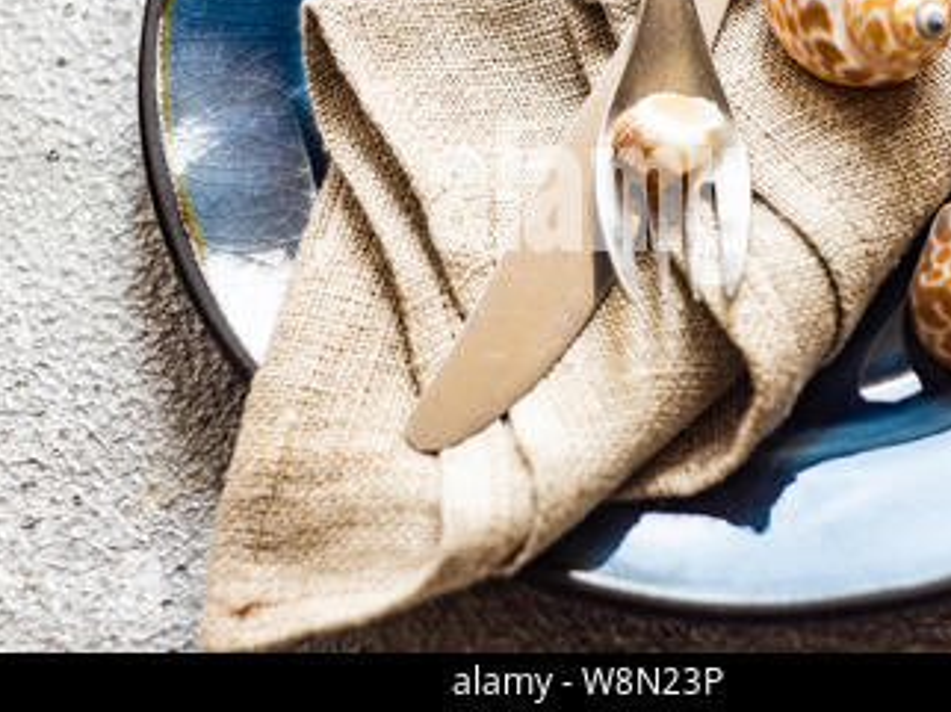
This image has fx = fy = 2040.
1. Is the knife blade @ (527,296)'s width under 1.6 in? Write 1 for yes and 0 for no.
1
